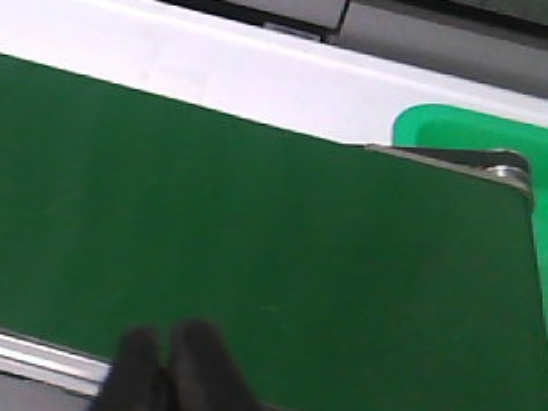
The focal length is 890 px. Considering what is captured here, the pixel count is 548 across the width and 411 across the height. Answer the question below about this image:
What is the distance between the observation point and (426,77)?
0.59 m

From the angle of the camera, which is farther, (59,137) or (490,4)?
(490,4)

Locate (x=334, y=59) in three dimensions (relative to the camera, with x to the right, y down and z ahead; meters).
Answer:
(0.039, -0.095, 0.584)

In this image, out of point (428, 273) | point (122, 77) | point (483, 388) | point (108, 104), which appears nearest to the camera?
point (483, 388)

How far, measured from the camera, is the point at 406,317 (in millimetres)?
351

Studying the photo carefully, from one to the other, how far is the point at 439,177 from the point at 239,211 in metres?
0.10

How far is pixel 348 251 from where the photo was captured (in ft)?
1.21

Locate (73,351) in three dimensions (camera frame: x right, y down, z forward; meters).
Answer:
(-0.068, 0.050, 0.304)

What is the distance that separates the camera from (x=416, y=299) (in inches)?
14.14

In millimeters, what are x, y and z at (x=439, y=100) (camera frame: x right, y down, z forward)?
(103, -66, 578)

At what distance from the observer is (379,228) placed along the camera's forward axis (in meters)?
0.38

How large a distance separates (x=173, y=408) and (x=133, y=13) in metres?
0.50

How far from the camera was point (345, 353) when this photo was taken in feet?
1.09

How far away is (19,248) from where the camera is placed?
1.075 feet

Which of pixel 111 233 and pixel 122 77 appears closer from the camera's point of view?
pixel 111 233

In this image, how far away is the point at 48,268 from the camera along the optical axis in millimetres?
325

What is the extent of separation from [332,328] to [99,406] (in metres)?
0.25

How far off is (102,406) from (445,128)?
43.7cm

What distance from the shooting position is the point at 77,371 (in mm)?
305

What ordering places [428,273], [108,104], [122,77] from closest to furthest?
[428,273] < [108,104] < [122,77]

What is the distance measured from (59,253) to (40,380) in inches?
1.90

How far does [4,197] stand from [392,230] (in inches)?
6.29

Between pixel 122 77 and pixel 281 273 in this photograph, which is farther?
pixel 122 77
